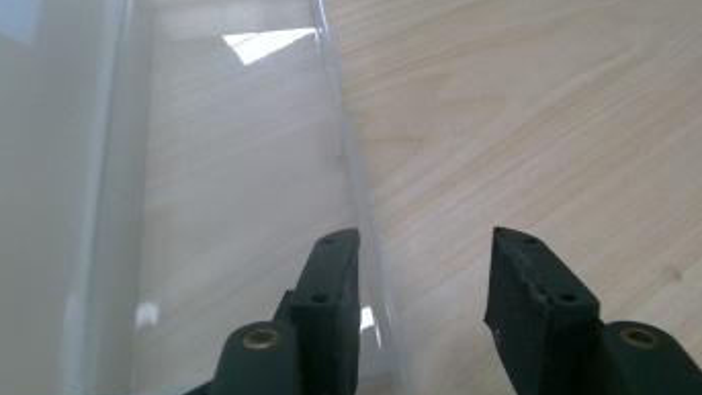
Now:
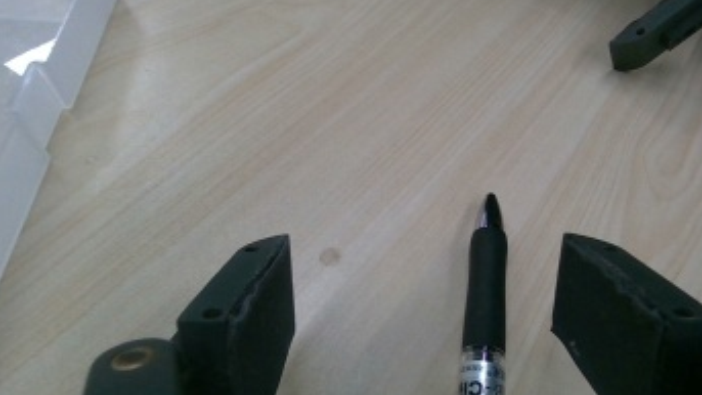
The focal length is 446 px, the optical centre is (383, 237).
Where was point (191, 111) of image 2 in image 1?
[537, 107]
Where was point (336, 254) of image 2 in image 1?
[677, 274]
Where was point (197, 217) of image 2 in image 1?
[549, 207]
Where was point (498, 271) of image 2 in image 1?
out of view
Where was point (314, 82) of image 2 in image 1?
[647, 101]
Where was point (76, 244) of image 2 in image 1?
[451, 207]
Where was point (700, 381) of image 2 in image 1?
on the gripper
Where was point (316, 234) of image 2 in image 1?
[657, 249]
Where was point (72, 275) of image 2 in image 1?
[450, 233]
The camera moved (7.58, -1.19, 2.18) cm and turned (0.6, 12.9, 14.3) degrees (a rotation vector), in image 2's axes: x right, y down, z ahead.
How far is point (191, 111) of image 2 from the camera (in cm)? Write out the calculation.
Match in image 1: (537, 107)
Lens distortion: small
Without the rotation = (537, 107) rotated by (-0.6, -12.9, -14.3) degrees = (398, 97)
Disparity in x = 398 − 191 = 207 px
Pixels from centre = 398 − 383 = 15 px
Depth = (focal length × move right − pixels from centre × move ahead) ÷ disparity = (446 × 7.58 − 15 × 2.18) ÷ 207 = (3380.68 − 32.7) ÷ 207 = 3347.98 ÷ 207 = 16.2 cm
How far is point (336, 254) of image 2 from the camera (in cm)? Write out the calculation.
Match in image 1: (677, 274)
Lens distortion: small
Without the rotation = (677, 274) rotated by (-0.6, -12.9, -14.3) degrees = (551, 220)
Disparity in x = 551 − 336 = 215 px
Pixels from centre = 551 − 383 = 168 px
Depth = (focal length × move right − pixels from centre × move ahead) ÷ disparity = (446 × 7.58 − 168 × 2.18) ÷ 215 = (3380.68 − 366.24) ÷ 215 = 3014.44 ÷ 215 = 14.0 cm
